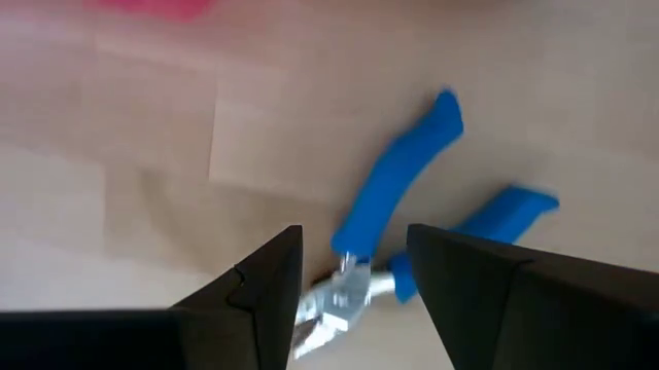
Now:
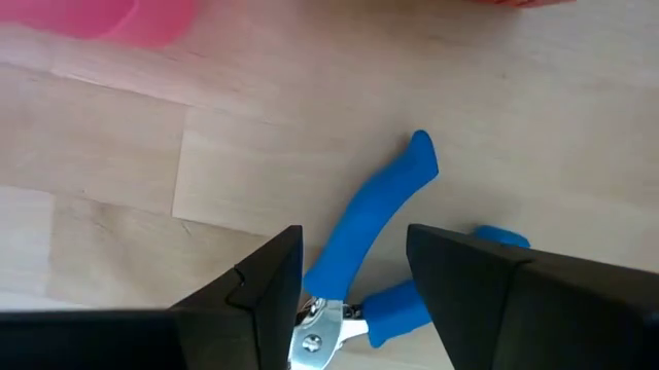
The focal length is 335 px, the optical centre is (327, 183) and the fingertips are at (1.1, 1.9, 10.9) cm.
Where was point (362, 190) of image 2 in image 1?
[386, 155]
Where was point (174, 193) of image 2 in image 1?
[210, 157]
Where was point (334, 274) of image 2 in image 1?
[361, 234]
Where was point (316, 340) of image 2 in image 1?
[345, 298]
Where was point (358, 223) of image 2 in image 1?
[383, 186]
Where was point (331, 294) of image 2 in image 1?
[359, 251]
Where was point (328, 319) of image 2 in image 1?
[356, 277]
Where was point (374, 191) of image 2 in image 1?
[397, 155]
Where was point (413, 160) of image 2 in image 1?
[437, 122]
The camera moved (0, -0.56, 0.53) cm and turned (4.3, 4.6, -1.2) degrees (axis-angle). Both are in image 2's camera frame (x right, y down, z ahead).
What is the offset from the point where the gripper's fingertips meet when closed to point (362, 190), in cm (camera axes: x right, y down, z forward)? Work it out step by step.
Same point in image 1: (386, 155)
Lens distortion: small
With the camera's turn undone = (386, 155) rotated by (-4.3, -4.6, 1.2) degrees = (359, 181)
Disparity in y = 181 - 190 = -9 px, too small to triangulate
Depth by eye: about 12.7 cm
Right of the camera = (x - centre x) * depth / focal length = (362 - 327) * 12.7 / 335 = 1.3 cm
Down from the camera = (y - centre y) * depth / focal length = (190 - 183) * 12.7 / 335 = 0.3 cm
Offset = (right, down, depth) - fingertips = (1.3, 0.3, 12.7) - (1.1, 1.9, 10.9) = (0.2, -1.6, 1.8) cm
Between the fingers? no
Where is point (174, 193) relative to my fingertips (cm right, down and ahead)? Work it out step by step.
Same point in image 1: (210, 157)
Lens distortion: small
With the camera's turn undone = (210, 157) rotated by (-4.3, -4.6, 1.2) degrees = (180, 179)
Disparity in y = 179 - 193 = -14 px
Pixels from centre = 179 - 183 = -4 px
Depth = (focal length * move down - pixels from centre * move ahead) / disparity = (335 * (-0.56) - (-4) * 0.53) / (-14) = (-187.6 - (-2.12)) / (-14) = -185.48 / (-14) = 13.2 cm
Right of the camera = (x - centre x) * depth / focal length = (174 - 327) * 13.2 / 335 = -6.0 cm
Down from the camera = (y - centre y) * depth / focal length = (193 - 183) * 13.2 / 335 = 0.4 cm
Offset = (right, down, depth) - fingertips = (-6.0, 0.4, 13.2) - (1.1, 1.9, 10.9) = (-7.1, -1.5, 2.3) cm
Between the fingers? no
